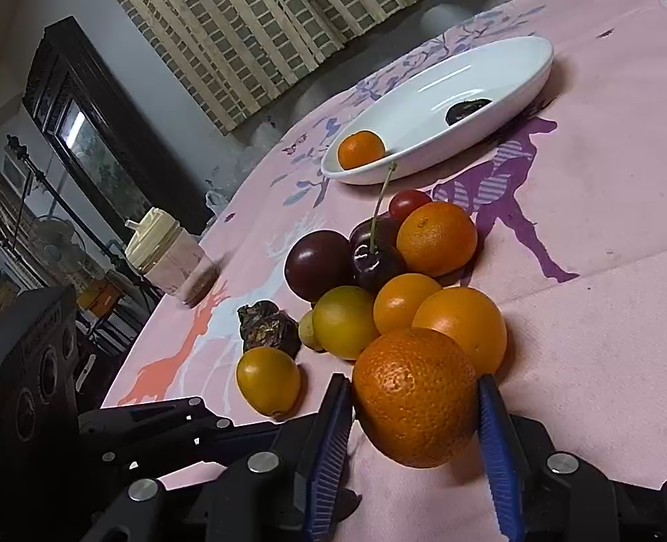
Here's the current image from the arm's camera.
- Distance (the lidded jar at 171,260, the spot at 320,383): 334 millimetres
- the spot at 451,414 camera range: 101 millimetres
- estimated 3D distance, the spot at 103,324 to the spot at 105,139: 1952 millimetres
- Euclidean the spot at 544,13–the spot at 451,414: 628 millimetres
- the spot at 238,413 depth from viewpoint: 261 millimetres
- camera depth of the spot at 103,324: 2995 millimetres
